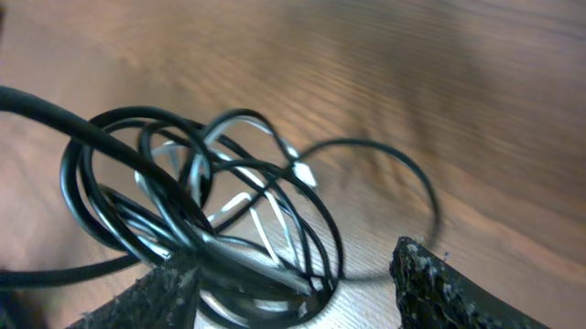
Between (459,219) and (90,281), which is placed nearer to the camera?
(459,219)

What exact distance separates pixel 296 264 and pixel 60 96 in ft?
1.629

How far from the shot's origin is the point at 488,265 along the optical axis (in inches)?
9.54

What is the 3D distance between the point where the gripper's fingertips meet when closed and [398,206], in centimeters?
20.8

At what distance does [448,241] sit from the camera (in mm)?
256

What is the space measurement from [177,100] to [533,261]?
0.421 metres

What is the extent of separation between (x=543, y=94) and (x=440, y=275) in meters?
0.277

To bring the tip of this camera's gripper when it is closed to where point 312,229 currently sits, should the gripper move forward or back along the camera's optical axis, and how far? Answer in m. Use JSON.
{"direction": "forward", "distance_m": 0.205}

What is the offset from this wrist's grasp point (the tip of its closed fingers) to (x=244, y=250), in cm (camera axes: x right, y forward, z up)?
(-5.0, 22.7, -6.1)

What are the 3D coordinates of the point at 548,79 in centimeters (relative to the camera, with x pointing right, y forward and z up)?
(22.5, 25.7, 7.3)

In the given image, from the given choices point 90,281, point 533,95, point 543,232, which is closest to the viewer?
point 543,232

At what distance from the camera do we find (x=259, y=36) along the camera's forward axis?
379mm

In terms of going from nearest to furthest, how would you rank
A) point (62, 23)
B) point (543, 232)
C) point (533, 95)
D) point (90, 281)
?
point (543, 232) < point (533, 95) < point (90, 281) < point (62, 23)

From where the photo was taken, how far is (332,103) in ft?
1.058

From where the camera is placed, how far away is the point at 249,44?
382mm

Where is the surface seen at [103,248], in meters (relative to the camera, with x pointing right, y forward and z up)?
(-0.250, 0.394, -0.114)

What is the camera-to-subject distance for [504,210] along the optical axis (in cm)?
24.7

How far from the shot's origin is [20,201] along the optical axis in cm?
47.9

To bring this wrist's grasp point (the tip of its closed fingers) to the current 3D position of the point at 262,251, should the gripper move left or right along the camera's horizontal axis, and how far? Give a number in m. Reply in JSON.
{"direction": "left", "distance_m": 0.029}

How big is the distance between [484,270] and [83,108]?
0.572 metres

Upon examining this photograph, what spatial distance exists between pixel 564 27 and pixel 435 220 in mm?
206

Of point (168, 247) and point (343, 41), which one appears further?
point (343, 41)

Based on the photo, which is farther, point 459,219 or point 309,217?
point 309,217

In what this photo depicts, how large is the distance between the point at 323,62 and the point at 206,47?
0.174 m

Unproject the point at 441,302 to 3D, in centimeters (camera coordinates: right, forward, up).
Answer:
(3.4, 6.6, -3.1)

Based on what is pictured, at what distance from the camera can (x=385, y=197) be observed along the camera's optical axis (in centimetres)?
28.2

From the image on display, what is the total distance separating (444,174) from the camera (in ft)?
0.883
